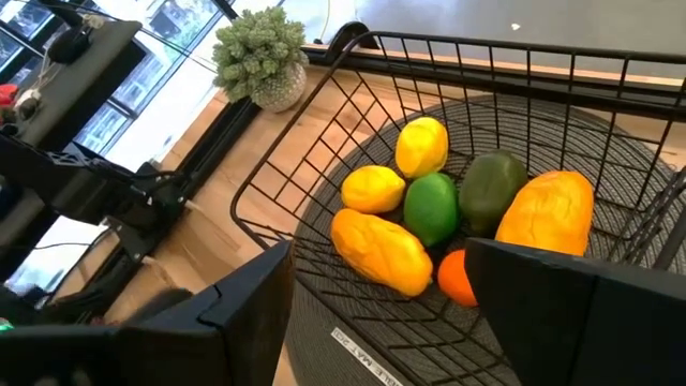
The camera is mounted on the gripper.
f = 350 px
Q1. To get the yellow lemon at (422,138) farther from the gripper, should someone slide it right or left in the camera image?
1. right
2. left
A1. 1.

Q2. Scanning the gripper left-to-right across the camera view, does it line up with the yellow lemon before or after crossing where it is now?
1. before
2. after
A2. 2.

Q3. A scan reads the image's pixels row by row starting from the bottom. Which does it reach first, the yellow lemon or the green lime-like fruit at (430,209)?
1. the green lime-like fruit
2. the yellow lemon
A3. 1.

